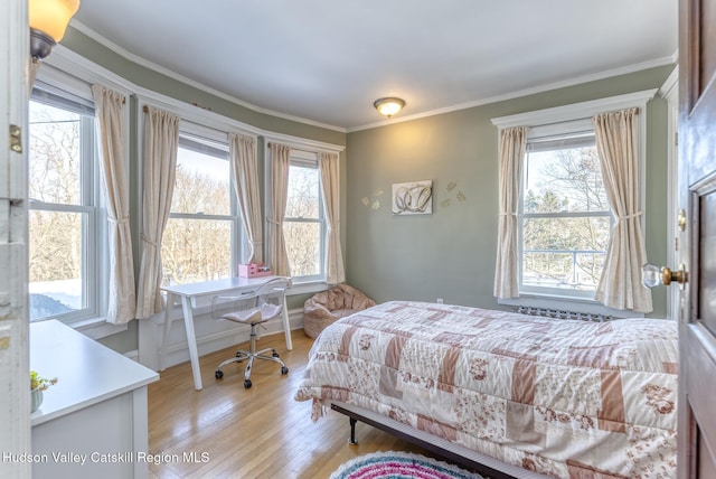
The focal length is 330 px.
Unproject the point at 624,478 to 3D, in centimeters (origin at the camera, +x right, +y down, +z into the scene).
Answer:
(95, 85, 117)

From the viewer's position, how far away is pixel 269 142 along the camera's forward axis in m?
3.86

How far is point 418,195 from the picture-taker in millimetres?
4000

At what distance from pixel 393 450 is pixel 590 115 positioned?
3262mm

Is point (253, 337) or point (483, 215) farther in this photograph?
point (483, 215)

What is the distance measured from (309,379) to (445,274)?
2.36 meters

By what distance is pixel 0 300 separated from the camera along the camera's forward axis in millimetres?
432

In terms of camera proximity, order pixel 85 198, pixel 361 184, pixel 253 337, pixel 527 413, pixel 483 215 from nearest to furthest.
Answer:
pixel 527 413 → pixel 85 198 → pixel 253 337 → pixel 483 215 → pixel 361 184

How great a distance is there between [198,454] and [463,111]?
152 inches

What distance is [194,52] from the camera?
264 cm

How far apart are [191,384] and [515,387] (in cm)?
247

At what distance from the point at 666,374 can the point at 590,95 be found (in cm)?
279

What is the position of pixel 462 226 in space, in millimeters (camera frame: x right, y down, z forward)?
(1198, -147, 3752)

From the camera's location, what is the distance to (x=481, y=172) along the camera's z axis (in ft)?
11.8

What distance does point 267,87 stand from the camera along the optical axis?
3.27 meters

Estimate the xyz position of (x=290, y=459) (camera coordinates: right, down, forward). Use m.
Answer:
(-0.38, 1.22, 1.82)

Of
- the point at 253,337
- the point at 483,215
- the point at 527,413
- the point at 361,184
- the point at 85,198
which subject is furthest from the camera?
the point at 361,184

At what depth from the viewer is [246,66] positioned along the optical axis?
285 centimetres

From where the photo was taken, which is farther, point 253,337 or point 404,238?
point 404,238

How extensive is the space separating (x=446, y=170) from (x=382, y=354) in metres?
2.68

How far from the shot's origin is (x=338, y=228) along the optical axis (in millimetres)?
4461

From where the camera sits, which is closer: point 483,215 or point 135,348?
point 135,348

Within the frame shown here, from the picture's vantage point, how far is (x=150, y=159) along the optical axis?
280 centimetres
